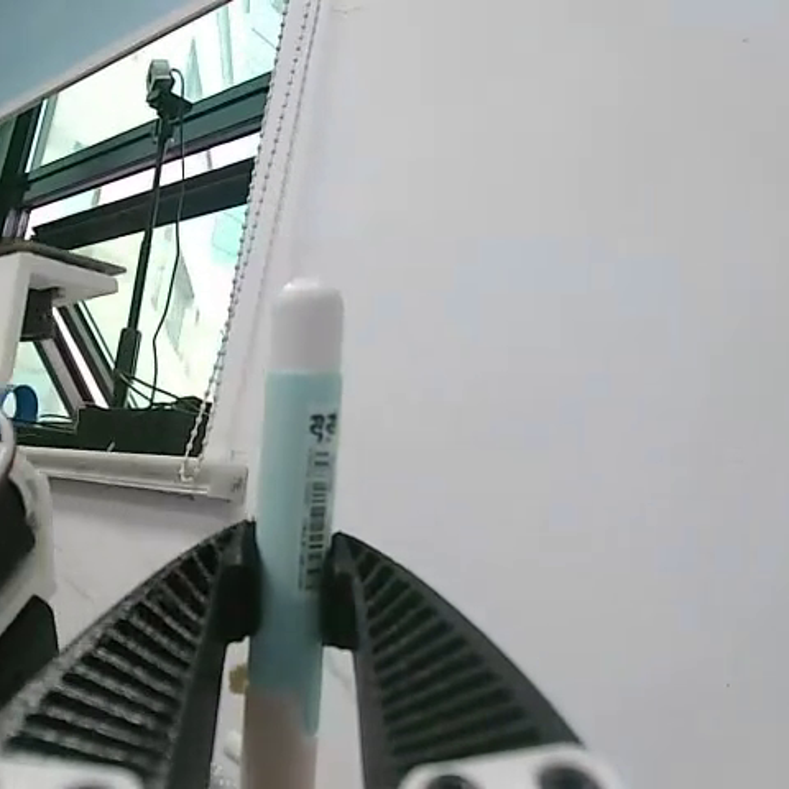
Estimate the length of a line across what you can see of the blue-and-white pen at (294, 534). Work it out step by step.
Actual span ≈ 1.2 cm
Edges: (256, 532), (328, 537)
Apparent span = √((328 - 256)² + (537 - 532)²) = 72 px
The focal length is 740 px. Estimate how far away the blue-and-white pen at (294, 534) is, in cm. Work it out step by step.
Distance = focal length · actual span / apparent span = 740 · 1.2 / 72 = 12.3 cm
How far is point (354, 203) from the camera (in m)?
0.639
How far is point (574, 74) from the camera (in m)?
0.536
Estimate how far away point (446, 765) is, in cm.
7.5
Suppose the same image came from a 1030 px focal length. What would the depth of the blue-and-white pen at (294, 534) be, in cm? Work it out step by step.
Distance = focal length · actual span / apparent span = 1030 · 1.2 / 72 = 17.2 cm
